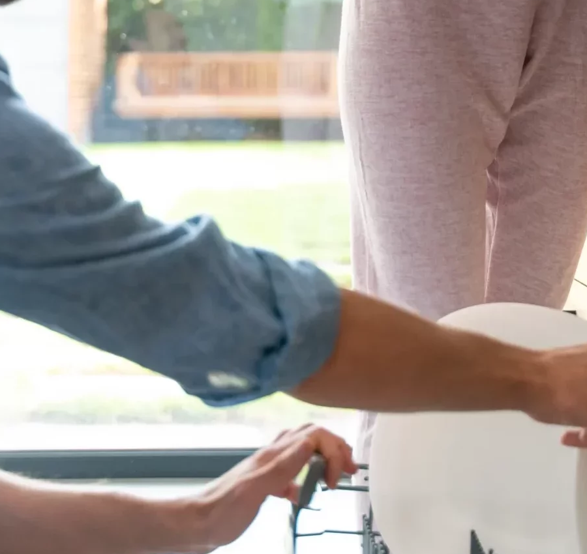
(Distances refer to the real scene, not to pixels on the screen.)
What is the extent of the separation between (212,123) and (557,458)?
1.51 metres

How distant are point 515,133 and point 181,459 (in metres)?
1.31

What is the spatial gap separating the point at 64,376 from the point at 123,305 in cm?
196

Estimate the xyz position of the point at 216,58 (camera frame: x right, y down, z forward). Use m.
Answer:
(-0.15, -0.41, 2.63)

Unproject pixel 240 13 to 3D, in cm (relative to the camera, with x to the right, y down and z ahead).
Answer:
(-10, -50, 262)

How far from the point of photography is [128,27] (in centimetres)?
262

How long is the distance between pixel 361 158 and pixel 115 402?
52.9 inches

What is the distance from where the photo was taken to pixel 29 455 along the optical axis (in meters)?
2.65

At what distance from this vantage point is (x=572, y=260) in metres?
1.57

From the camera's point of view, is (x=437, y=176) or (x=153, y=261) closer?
(x=153, y=261)

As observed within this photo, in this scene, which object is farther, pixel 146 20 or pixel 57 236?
pixel 146 20

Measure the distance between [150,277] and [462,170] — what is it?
0.73m

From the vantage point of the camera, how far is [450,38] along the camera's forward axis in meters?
1.48

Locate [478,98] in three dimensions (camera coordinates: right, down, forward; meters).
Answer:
(0.20, -0.19, 1.49)

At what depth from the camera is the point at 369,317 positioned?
877 millimetres

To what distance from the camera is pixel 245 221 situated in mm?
2675

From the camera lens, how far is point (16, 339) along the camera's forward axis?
2.73m

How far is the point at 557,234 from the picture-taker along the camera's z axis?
1.55 meters

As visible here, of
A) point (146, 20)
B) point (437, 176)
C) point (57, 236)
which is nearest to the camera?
point (57, 236)

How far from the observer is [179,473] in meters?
2.66

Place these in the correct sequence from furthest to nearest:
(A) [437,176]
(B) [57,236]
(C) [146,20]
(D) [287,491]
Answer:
(C) [146,20], (A) [437,176], (D) [287,491], (B) [57,236]

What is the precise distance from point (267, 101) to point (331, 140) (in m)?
0.14
